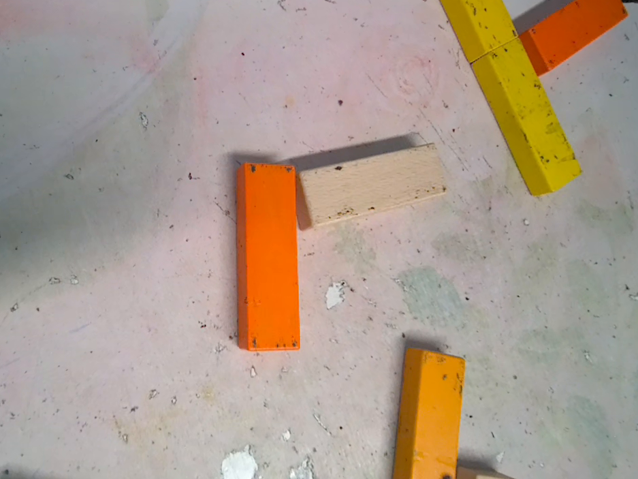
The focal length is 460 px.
[request] Would you say the point at x=559, y=78 or the point at x=315, y=100 is farther from the camera?
[reply] the point at x=559, y=78
[request] Let me know the depth of the point at x=71, y=345.
[reply] 7.7in
[request] The point at x=311, y=67 is it farther from camera than the point at x=69, y=456?
[reply] yes
[request] Please estimate how far the point at x=311, y=67 lies from the point at x=71, y=345.
[reply] 7.5in
[request] Report the depth value at the point at x=267, y=397.
[reply] 9.4in
[request] What's the depth of the point at x=233, y=455 in this frame?
[reply] 8.9in
